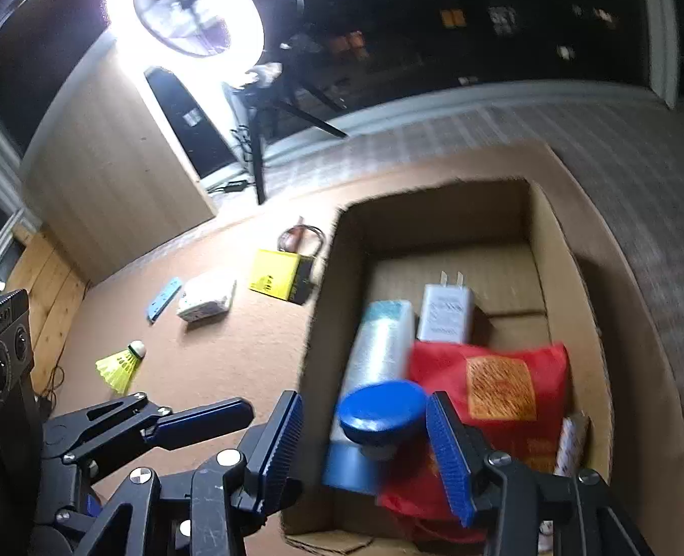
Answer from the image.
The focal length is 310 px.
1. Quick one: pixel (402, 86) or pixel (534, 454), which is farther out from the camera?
Pixel (402, 86)
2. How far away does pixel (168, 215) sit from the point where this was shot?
21.3 inches
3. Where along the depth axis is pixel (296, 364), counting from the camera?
10.5 inches
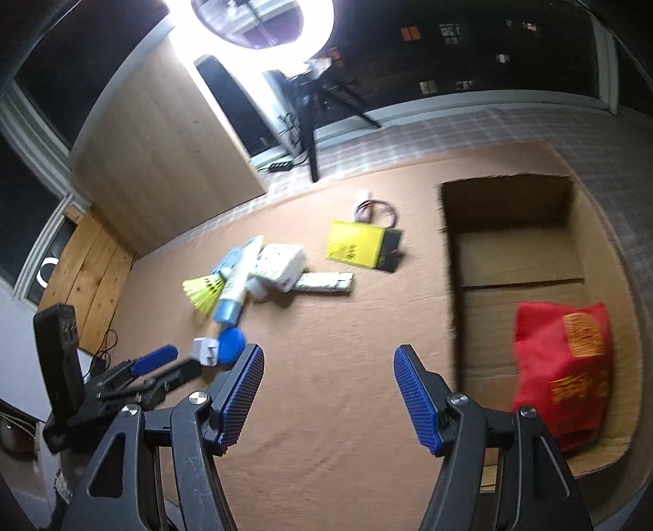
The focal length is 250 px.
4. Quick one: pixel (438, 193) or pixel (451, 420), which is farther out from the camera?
Pixel (438, 193)
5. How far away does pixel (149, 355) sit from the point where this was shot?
8.3 inches
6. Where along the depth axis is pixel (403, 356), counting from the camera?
4.2 inches
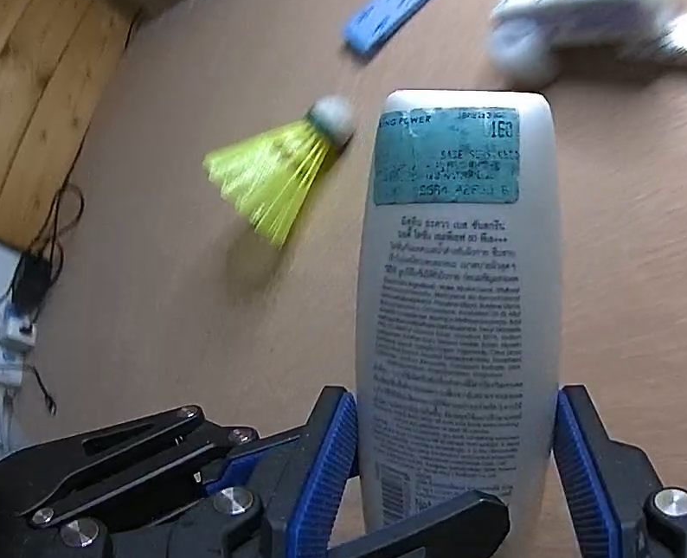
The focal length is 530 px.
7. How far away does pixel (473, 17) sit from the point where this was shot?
10.1 inches
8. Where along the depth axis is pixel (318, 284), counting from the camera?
10.7 inches
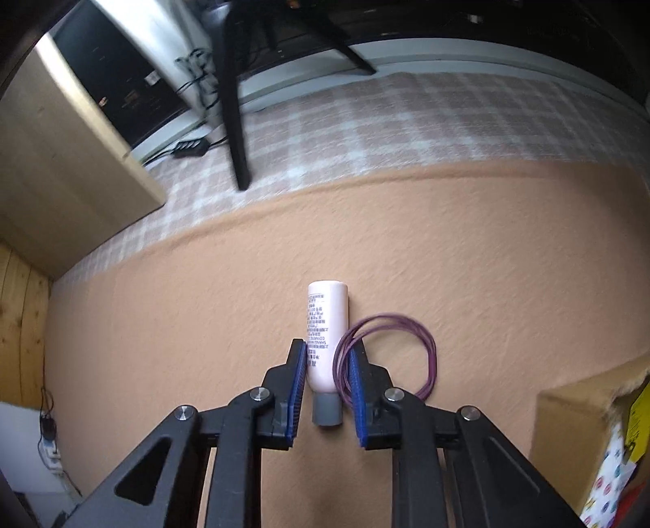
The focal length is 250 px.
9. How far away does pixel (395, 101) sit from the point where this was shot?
6.6 inches
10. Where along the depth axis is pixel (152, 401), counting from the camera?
5.9 inches
